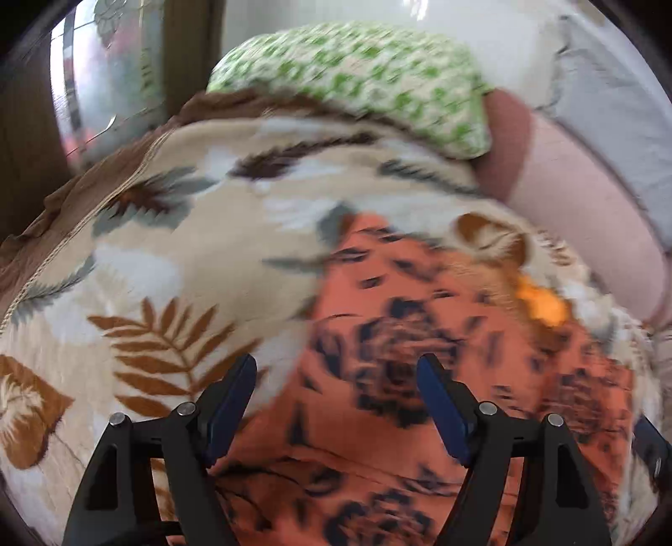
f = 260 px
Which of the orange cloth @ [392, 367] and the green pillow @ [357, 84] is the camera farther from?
The green pillow, I'd say.

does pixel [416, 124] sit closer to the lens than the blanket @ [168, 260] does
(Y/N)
N.

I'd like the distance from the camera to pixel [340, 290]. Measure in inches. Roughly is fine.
The depth is 6 inches.

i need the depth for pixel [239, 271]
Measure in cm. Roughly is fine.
Maybe 18 centimeters.

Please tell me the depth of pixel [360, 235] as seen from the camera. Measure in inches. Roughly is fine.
It's about 7 inches away.

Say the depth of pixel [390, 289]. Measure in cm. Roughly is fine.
16 centimeters.

